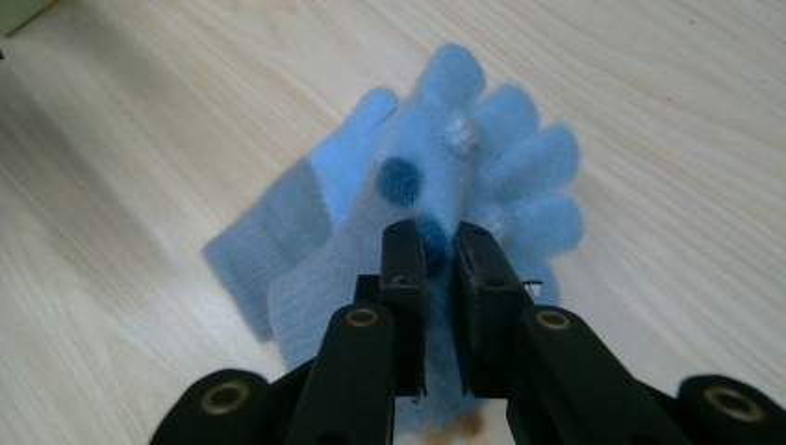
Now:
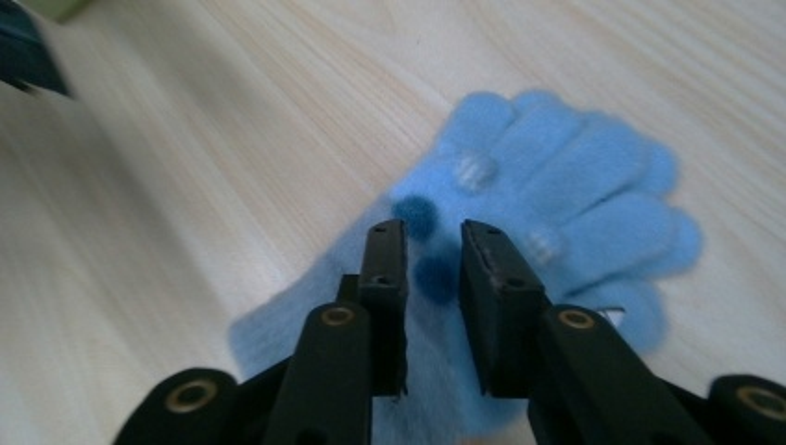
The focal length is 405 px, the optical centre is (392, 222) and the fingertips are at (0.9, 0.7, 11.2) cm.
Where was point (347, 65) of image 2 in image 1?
[250, 73]
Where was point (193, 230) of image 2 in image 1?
[136, 194]
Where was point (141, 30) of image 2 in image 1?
[82, 44]
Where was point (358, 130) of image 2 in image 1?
[259, 119]
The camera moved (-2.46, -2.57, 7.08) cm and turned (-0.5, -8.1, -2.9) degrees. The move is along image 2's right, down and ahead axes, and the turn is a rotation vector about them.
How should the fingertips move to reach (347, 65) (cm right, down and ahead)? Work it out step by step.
In image 1: (250, 73)
Lens distortion: small
Without the rotation = (250, 73) rotated by (0.5, 8.1, 2.9) degrees = (319, 69)
Shift in x = 319 - 347 = -28 px
Pixels from centre = 319 - 392 = -73 px
Depth = (focal length × move right - pixels from centre × move ahead) / shift = (405 × (-2.46) - (-73) × 7.08) / (-28) = (-996.3 - (-516.84)) / (-28) = -479.46 / (-28) = 17.1 cm
Right of the camera = (x - centre x) × depth / focal length = (347 - 392) × 17.1 / 405 = -1.9 cm
Down from the camera = (y - centre y) × depth / focal length = (65 - 222) × 17.1 / 405 = -6.6 cm
From the fingertips = (right, down, depth) - fingertips = (-1.9, -6.6, 17.1) - (0.9, 0.7, 11.2) = (-2.8, -7.3, 5.9) cm
Between the fingers? no
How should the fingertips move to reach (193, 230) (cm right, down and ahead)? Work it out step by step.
In image 1: (136, 194)
Lens distortion: small
Without the rotation = (136, 194) rotated by (0.5, 8.1, 2.9) degrees = (211, 182)
Shift in y = 182 - 230 = -48 px
Pixels from centre = 182 - 222 = -40 px
Depth = (focal length × move down - pixels from centre × move ahead) / shift = (405 × (-2.57) - (-40) × 7.08) / (-48) = (-1040.85 - (-283.2)) / (-48) = -757.65 / (-48) = 15.8 cm
Right of the camera = (x - centre x) × depth / focal length = (193 - 392) × 15.8 / 405 = -7.8 cm
Down from the camera = (y - centre y) × depth / focal length = (230 - 222) × 15.8 / 405 = 0.3 cm
From the fingertips = (right, down, depth) - fingertips = (-7.8, 0.3, 15.8) - (0.9, 0.7, 11.2) = (-8.7, -0.4, 4.6) cm
Between the fingers? no
